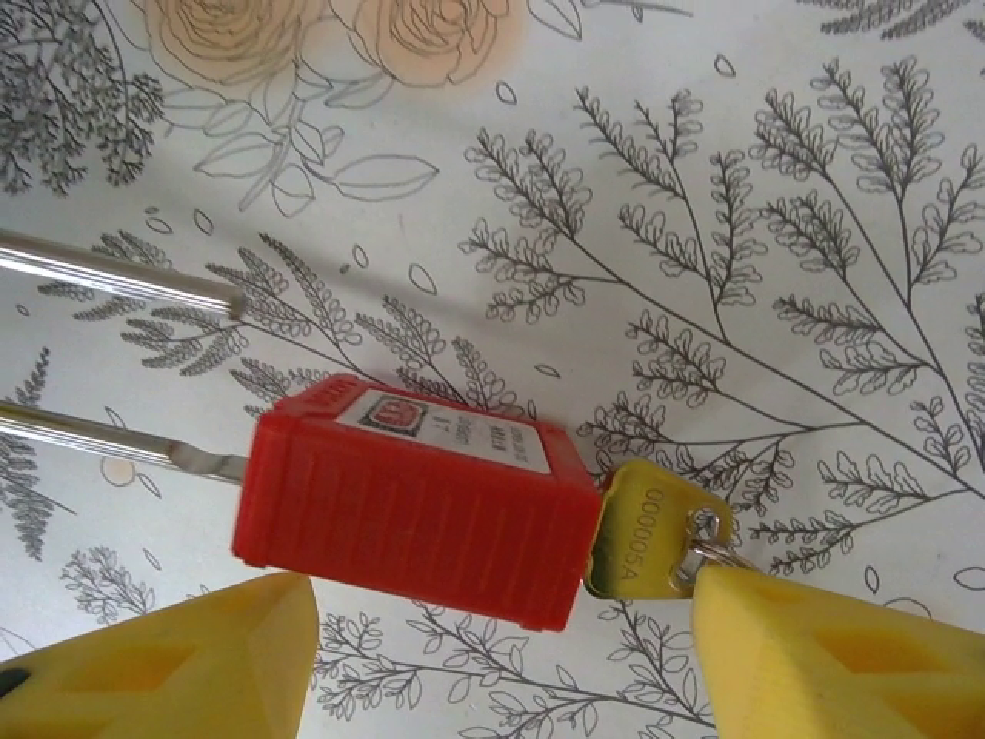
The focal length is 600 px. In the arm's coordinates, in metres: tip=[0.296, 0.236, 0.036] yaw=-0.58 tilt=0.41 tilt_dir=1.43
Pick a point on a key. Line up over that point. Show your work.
Key: pixel (639, 531)
Going straight down, the gripper lands at: (504, 598)
Offset right in the image ≈ 0.021 m
Offset up in the image ≈ 0.006 m
Image right, in the arm's axes = (cos(yaw), sin(yaw)) = (cos(-0.58), sin(-0.58)) = (0.836, -0.548)
Image up, in the arm's axes = (-sin(yaw), cos(yaw)) = (0.548, 0.836)
Move = offset right × image right + offset up × image up = 0.021 × (0.836, -0.548) + 0.006 × (0.548, 0.836) = (0.021, -0.006) m
Target = tip + move = (0.296, 0.236) + (0.021, -0.006) = (0.317, 0.230) m
Length of the move = √(0.021² + (-0.006)²) = 0.022 m
Lined up to begin with (within 0.02 m)? 0.022 ≥ 0.02, so no
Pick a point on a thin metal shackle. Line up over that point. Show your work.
Thin metal shackle: pixel (120, 271)
Going straight down, the gripper lands at: (504, 598)
Offset right in the image ≈ -0.078 m
Offset up in the image ≈ 0.054 m
Image right, in the arm's axes = (cos(yaw), sin(yaw)) = (cos(-0.58), sin(-0.58)) = (0.836, -0.548)
Image up, in the arm's axes = (-sin(yaw), cos(yaw)) = (0.548, 0.836)
Move = offset right × image right + offset up × image up = -0.078 × (0.836, -0.548) + 0.054 × (0.548, 0.836) = (-0.036, 0.088) m
Target = tip + move = (0.296, 0.236) + (-0.036, 0.088) = (0.260, 0.324) m
Length of the move = √((-0.036)² + 0.088²) = 0.095 m
Lined up to begin with (within 0.02 m)? 0.095 ≥ 0.02, so no
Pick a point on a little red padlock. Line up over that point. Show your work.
Little red padlock: pixel (407, 501)
Going straight down, the gripper lands at: (504, 598)
Offset right in the image ≈ -0.009 m
Offset up in the image ≈ 0.021 m
Image right, in the arm's axes = (cos(yaw), sin(yaw)) = (cos(-0.58), sin(-0.58)) = (0.836, -0.548)
Image up, in the arm's axes = (-sin(yaw), cos(yaw)) = (0.548, 0.836)
Move = offset right × image right + offset up × image up = -0.009 × (0.836, -0.548) + 0.021 × (0.548, 0.836) = (0.004, 0.022) m
Target = tip + move = (0.296, 0.236) + (0.004, 0.022) = (0.300, 0.258) m
Length of the move = √(0.004² + 0.022²) = 0.022 m
Lined up to begin with (within 0.02 m)? 0.022 ≥ 0.02, so no
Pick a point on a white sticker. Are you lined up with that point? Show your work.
White sticker: pixel (411, 417)
Going straight down, the gripper lands at: (504, 598)
Offset right in the image ≈ -0.014 m
Offset up in the image ≈ 0.028 m
Image right, in the arm's axes = (cos(yaw), sin(yaw)) = (cos(-0.58), sin(-0.58)) = (0.836, -0.548)
Image up, in the arm's axes = (-sin(yaw), cos(yaw)) = (0.548, 0.836)
Move = offset right × image right + offset up × image up = -0.014 × (0.836, -0.548) + 0.028 × (0.548, 0.836) = (0.004, 0.031) m
Target = tip + move = (0.296, 0.236) + (0.004, 0.031) = (0.300, 0.267) m
Length of the move = √(0.004² + 0.031²) = 0.031 m
Lined up (within 0.02 m)? 0.031 ≥ 0.02, so no
